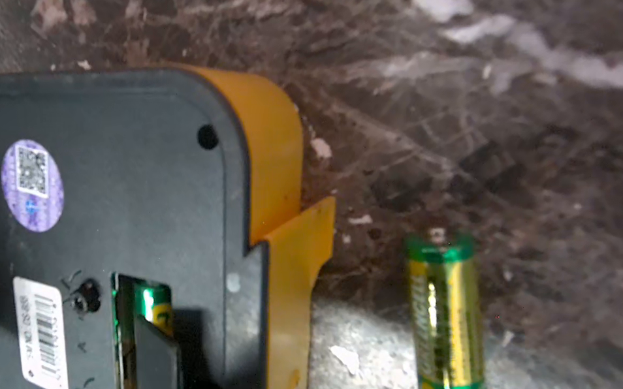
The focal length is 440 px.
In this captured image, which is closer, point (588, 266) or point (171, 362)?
point (171, 362)

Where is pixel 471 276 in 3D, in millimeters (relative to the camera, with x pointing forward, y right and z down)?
(107, 32, 16)

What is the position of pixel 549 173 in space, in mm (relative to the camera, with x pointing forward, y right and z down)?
(110, 47, -4)

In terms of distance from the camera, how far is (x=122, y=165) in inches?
3.60

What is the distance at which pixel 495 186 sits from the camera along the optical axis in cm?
11.3

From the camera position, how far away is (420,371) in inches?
4.50

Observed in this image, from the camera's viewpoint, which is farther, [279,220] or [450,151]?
[450,151]

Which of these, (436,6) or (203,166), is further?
(436,6)

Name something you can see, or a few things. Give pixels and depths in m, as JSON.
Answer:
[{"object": "alarm", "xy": [139, 170], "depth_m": 0.090}]

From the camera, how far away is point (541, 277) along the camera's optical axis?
0.115 m

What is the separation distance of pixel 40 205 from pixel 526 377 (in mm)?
123

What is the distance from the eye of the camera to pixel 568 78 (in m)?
0.106

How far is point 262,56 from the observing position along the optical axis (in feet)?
0.386

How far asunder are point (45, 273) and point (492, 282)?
111 millimetres

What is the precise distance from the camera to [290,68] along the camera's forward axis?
0.117 m

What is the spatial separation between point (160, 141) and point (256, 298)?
1.41 inches

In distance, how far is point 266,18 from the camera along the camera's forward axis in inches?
4.54

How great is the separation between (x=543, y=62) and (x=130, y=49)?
0.336ft
